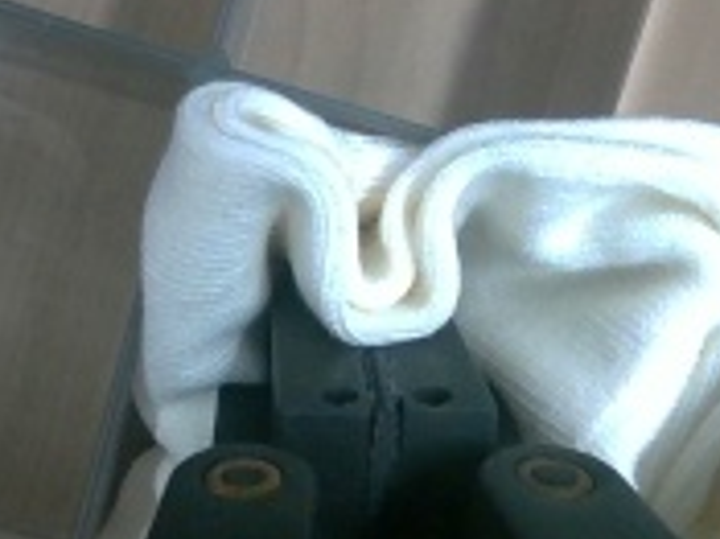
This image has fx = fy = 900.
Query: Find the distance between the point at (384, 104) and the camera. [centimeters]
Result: I'd estimate 13cm.
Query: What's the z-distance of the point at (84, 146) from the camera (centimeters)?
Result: Close to 13cm.
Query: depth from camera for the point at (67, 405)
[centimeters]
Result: Estimated at 13cm.
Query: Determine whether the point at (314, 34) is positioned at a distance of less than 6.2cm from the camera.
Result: no
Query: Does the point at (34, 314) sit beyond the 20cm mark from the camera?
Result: no
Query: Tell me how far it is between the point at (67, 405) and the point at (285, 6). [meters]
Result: 0.07m
